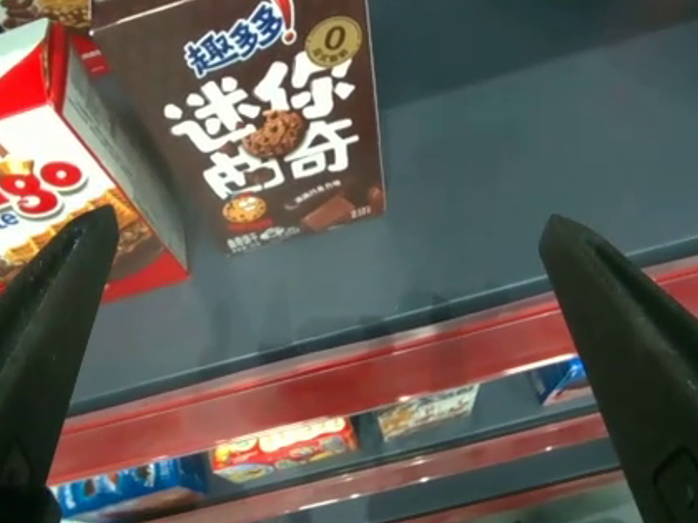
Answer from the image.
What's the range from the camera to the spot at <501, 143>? 0.309 m from the camera.
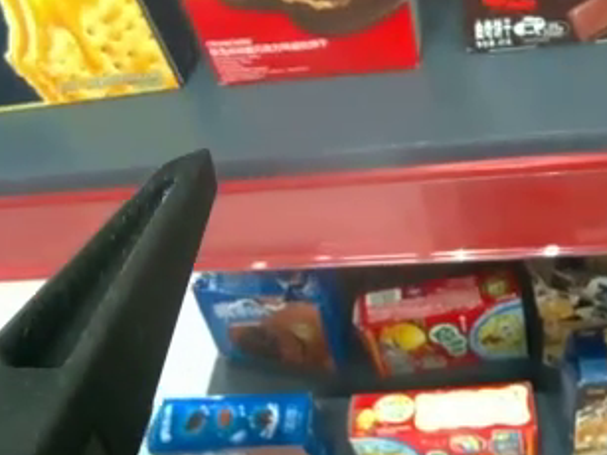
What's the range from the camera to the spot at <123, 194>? 0.293 m from the camera.
